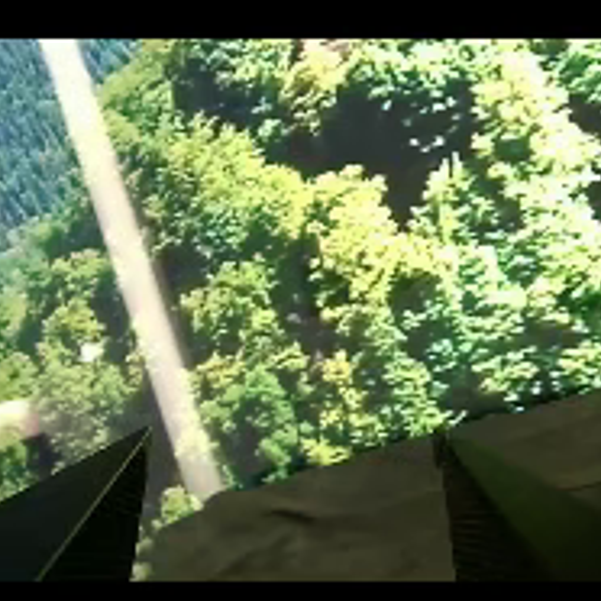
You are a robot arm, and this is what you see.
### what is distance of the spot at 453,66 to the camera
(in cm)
It's about 27.7 cm away.

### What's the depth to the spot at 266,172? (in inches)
Looks like 12.6 in.

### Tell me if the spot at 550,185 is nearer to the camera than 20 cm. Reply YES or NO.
NO

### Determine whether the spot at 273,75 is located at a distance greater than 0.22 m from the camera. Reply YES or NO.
YES

